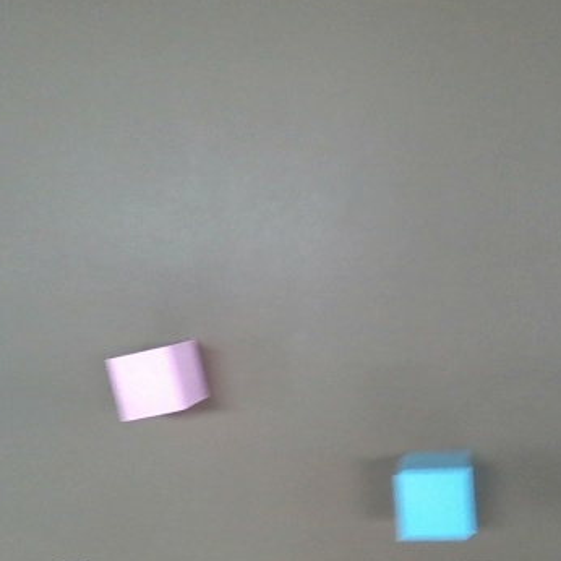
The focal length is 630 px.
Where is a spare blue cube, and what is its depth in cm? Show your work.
Position in the image: (436, 495)
Opposite edges: (432, 453), (437, 541)
Span in the image = √((437 - 432)² + (541 - 453)²) = 88 px
True span ≈ 7.7 cm
Depth = focal length · true span / span in the image = 630 · 7.7 / 88 = 55.1 cm
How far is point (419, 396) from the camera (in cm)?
58.8
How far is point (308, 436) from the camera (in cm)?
61.4
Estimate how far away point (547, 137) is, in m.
0.538
